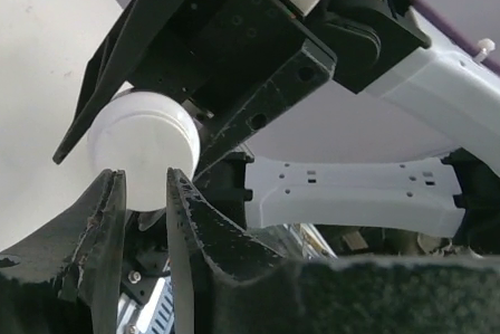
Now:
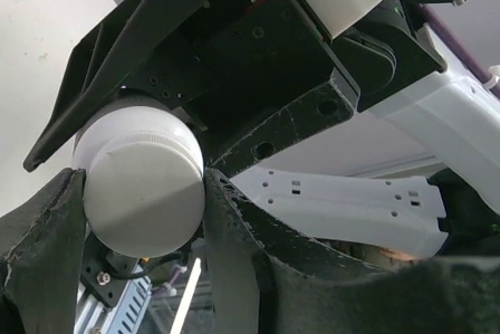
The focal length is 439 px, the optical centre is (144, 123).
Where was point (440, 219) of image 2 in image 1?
[455, 196]
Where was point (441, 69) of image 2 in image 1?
[425, 45]
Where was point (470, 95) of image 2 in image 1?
[459, 68]
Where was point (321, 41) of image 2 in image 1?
[293, 19]
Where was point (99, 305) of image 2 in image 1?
[132, 303]
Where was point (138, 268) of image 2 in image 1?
[167, 267]
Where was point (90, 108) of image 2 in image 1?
moved
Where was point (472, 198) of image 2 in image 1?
[486, 174]
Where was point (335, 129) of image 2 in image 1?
[356, 127]
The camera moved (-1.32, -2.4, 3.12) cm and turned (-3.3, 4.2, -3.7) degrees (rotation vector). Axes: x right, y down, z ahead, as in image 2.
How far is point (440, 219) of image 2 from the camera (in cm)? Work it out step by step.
Same point in image 1: (455, 196)
Lens distortion: too large to triangulate
Depth ≈ 37.8 cm
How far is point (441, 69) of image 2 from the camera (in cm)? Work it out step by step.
Same point in image 1: (425, 45)
Lens distortion: small
With the camera's turn undone = (425, 45) rotated by (3.3, -4.2, 3.7) degrees = (389, 39)
Shift in x = 389 − 441 = -52 px
Pixels from centre = 389 − 144 = 245 px
Depth = (focal length × move right − pixels from centre × move ahead) / shift = (439 × (-1.32) − 245 × 3.12) / (-52) = (-579.48 − 764.4) / (-52) = -1343.88 / (-52) = 25.8 cm
